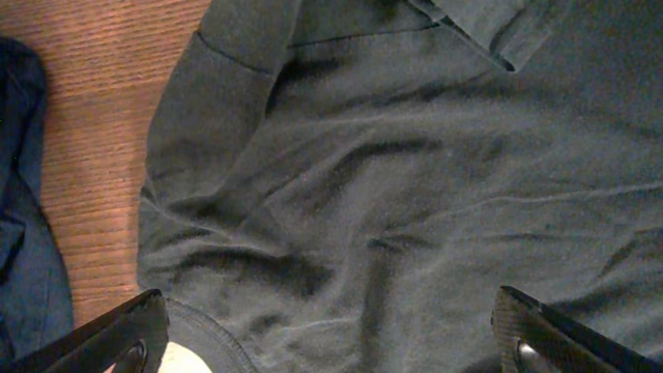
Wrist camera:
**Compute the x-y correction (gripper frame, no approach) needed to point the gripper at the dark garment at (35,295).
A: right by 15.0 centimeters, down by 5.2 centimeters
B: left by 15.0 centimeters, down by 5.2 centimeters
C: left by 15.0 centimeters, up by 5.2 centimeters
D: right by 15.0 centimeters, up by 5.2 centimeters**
B

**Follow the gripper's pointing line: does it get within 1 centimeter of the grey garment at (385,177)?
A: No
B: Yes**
A

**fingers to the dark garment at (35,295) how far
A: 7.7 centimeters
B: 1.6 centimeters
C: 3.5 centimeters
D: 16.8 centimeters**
D

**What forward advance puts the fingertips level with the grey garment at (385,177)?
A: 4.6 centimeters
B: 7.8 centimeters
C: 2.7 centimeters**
B

